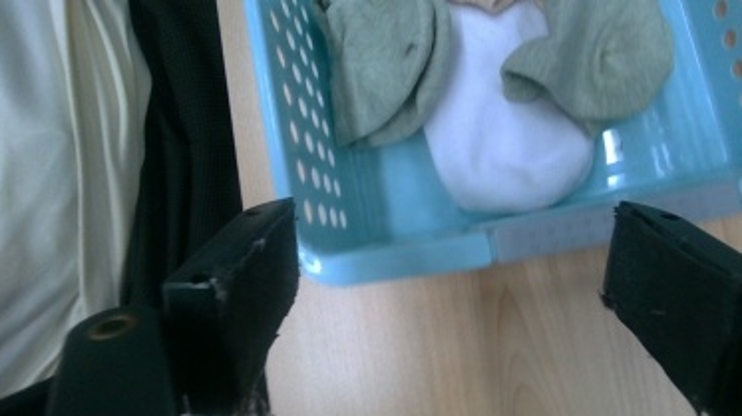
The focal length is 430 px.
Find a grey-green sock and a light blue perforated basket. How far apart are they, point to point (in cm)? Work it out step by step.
Grey-green sock: at (597, 64), depth: about 18.9 cm
Light blue perforated basket: at (725, 152), depth: about 21.3 cm
Gap in the image plane: about 8.2 cm
Depth gap = 21.3 - 18.9 = 2.4 cm
Distance = sqrt(gap in the image plane^2 + depth gap^2) = sqrt(8.2^2 + 2.4^2) = 8.5 cm
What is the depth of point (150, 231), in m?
0.25
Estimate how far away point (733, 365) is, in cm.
6.6
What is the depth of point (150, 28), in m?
0.26
